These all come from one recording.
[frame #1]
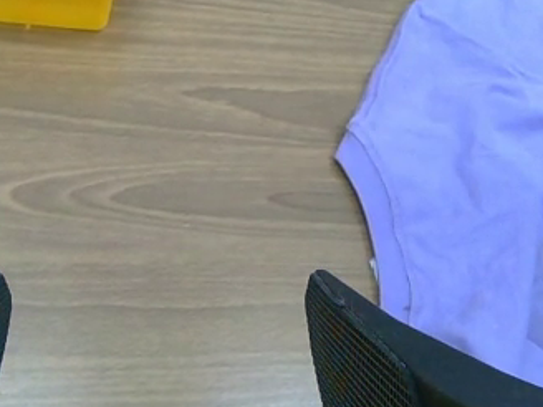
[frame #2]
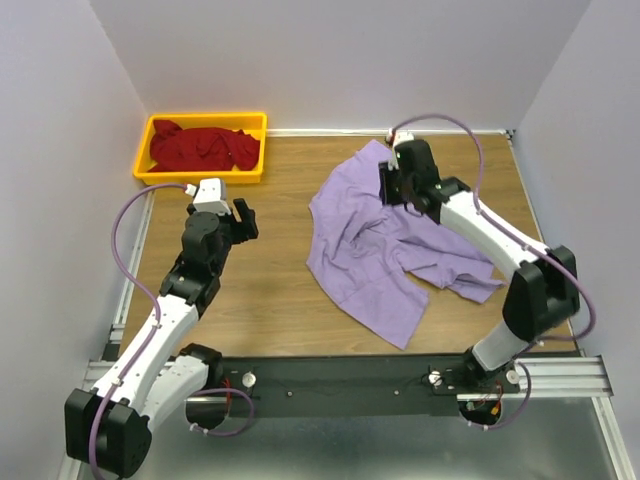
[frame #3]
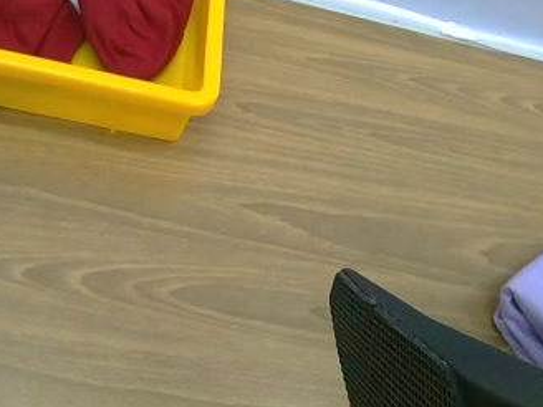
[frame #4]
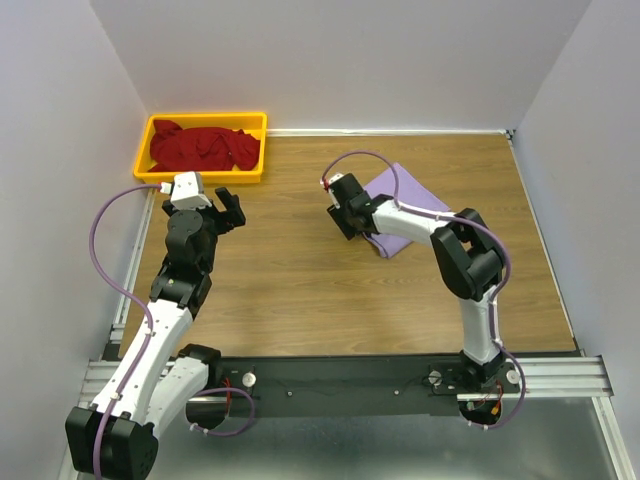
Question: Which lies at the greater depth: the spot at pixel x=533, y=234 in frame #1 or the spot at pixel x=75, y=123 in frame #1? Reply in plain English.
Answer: The spot at pixel x=533, y=234 in frame #1, I'd say.

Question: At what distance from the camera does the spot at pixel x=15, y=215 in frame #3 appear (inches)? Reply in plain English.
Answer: Somewhere near 15.8 inches.

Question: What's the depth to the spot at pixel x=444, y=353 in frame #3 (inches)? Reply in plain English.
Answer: Approximately 3.9 inches.

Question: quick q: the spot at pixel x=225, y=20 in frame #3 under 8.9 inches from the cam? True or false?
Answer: false

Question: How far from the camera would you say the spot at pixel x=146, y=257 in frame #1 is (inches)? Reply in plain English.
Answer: 14.1 inches or so.

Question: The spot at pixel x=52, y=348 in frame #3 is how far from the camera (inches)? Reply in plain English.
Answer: 14.4 inches.

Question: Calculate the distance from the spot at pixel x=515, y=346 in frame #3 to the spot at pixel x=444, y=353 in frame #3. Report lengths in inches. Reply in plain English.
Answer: ~16.1 inches

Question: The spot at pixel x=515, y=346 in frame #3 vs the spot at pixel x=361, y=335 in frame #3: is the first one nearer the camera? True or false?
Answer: false

